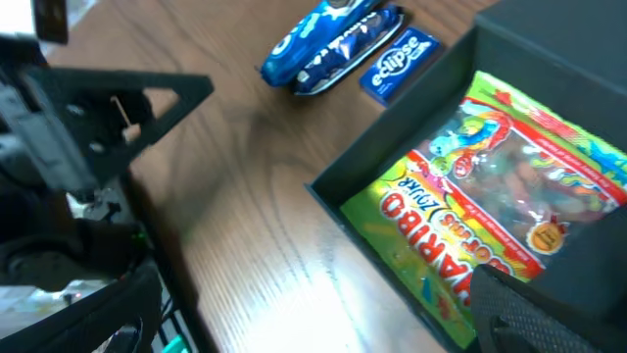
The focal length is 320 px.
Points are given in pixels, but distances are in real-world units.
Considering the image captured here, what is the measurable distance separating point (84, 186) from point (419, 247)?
0.237 metres

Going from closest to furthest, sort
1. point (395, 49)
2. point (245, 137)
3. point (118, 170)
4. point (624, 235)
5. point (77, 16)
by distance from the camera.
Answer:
point (118, 170) < point (624, 235) < point (395, 49) < point (245, 137) < point (77, 16)

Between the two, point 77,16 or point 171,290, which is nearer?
point 171,290

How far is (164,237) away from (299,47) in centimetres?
27.8

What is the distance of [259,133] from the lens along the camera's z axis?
1.252 feet

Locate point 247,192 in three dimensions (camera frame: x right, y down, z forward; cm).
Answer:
(-7.2, 2.0, 36.3)

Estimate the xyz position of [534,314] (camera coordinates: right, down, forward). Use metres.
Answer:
(0.047, 0.029, 0.066)

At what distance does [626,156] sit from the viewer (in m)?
0.218

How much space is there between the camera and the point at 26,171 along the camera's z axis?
0.660 feet

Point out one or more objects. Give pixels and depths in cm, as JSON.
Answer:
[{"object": "Haribo packet", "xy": [500, 207], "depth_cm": 24.1}, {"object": "container wall", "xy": [366, 150], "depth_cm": 26.3}]

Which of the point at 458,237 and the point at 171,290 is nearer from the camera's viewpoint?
the point at 458,237

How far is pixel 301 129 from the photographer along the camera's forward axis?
1.183 ft

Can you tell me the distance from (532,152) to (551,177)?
2.3 centimetres

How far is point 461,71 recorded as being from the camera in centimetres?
27.0

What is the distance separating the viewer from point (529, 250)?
23.1 cm

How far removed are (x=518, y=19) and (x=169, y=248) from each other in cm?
40.9

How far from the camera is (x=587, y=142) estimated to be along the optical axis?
0.231 metres

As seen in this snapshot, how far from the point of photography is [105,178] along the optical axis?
174 millimetres
